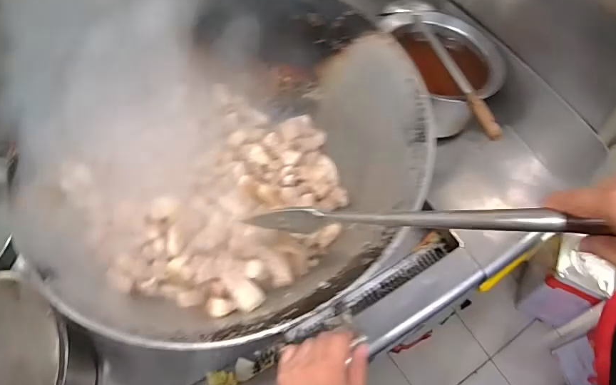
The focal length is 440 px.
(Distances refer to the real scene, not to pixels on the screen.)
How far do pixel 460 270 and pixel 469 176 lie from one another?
0.811 feet

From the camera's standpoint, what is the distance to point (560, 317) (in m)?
1.467

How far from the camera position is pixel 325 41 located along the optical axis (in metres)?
0.827

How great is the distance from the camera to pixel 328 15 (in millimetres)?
802

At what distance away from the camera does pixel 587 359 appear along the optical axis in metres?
1.211

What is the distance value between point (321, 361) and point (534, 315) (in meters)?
1.372

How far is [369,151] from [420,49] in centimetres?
48.7

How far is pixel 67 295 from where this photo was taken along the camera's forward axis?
0.518m

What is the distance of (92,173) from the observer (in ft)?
2.235

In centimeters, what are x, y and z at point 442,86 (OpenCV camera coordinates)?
(32.7, -26.5, 102.9)

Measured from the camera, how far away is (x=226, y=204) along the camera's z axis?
0.659m

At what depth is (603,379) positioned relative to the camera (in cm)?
105.4

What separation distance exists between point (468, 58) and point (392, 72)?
27.1 centimetres

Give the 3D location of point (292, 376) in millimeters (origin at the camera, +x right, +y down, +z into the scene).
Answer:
(-19, 201, 453)

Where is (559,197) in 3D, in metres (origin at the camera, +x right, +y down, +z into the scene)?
(0.199, 0.001, 0.309)

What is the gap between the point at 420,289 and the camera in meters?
0.782
